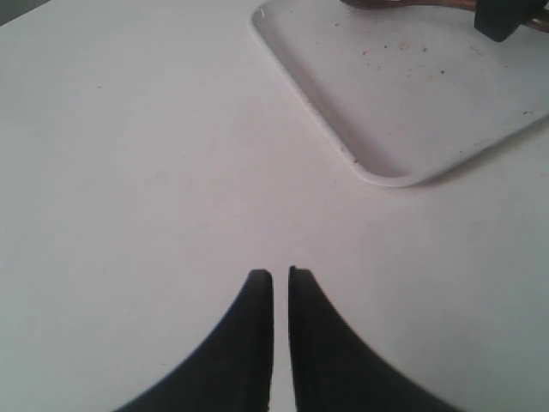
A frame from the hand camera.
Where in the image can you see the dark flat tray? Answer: I can't tell, because I don't see any dark flat tray.
Let me know the depth of the tray near (412, 103). [cm] Answer in a sentence. Answer: Its depth is about 36.2 centimeters.
I want to know how far the spot at pixel (261, 105) is from the camera. [cm] Answer in a sentence. Answer: It's roughly 40.2 centimeters from the lens.
Distance of the spot at pixel (292, 222) from the lens, in cm? Answer in a sentence. Answer: Its depth is about 32.0 centimeters.
